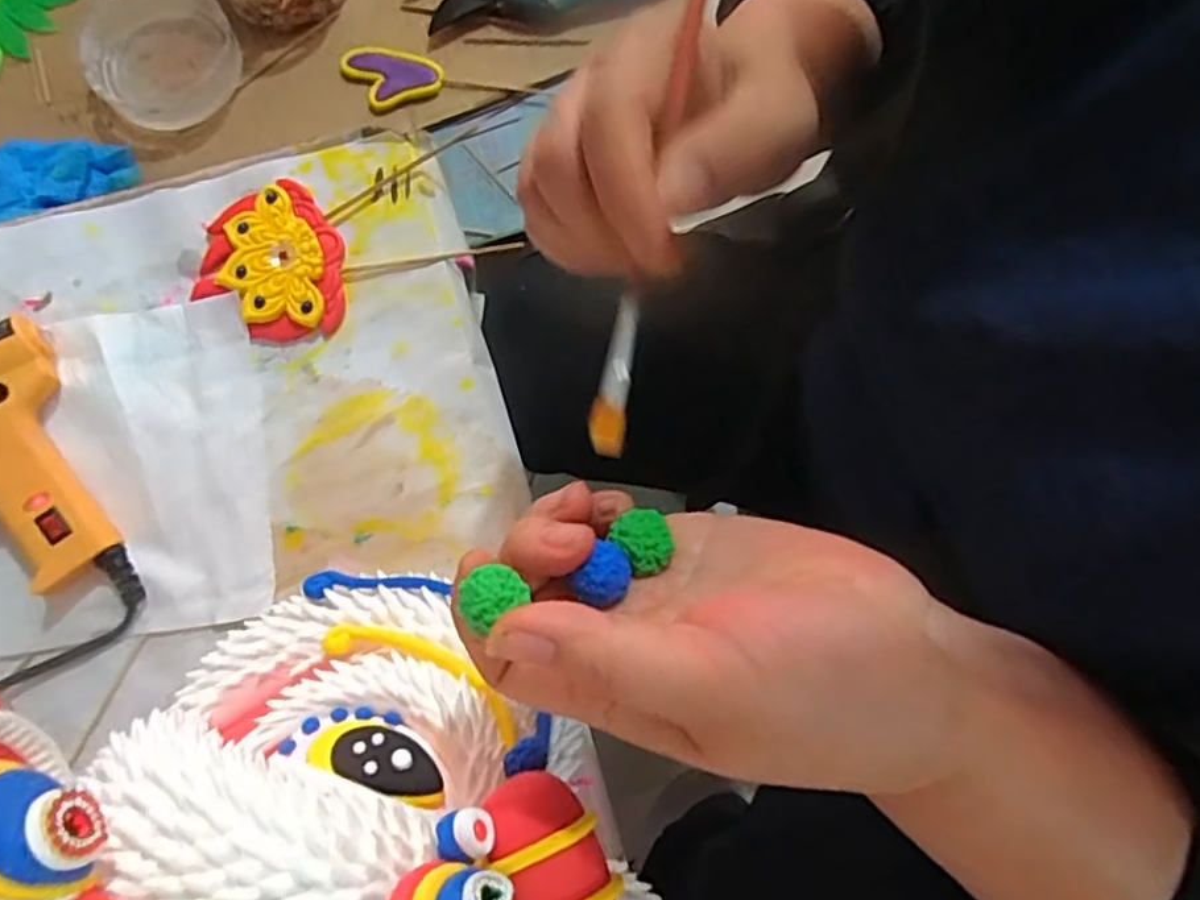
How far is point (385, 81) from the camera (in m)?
0.57
